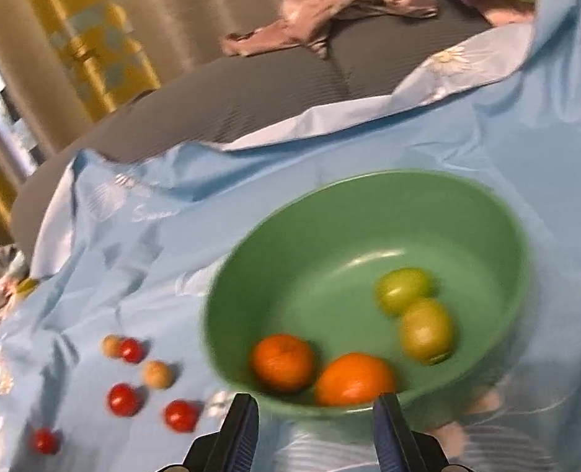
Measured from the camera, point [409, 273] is 0.271 m away.
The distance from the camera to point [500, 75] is 0.457 m.
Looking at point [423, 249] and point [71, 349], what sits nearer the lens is point [423, 249].
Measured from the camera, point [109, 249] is 0.597 m away.
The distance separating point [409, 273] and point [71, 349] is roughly 0.402 m.
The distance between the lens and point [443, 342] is 0.218 m.
